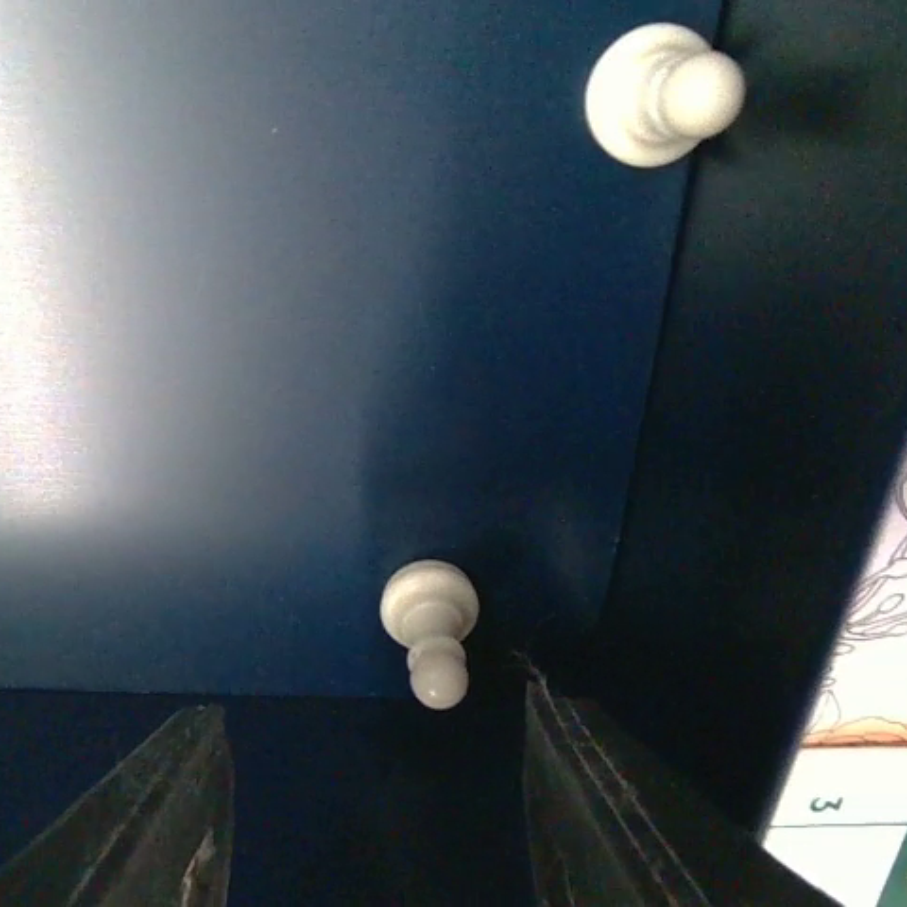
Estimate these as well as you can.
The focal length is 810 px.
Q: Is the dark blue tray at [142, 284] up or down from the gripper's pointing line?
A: up
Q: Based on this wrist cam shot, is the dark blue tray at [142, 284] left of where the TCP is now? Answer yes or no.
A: yes
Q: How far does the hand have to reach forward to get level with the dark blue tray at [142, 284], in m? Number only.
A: 0.038
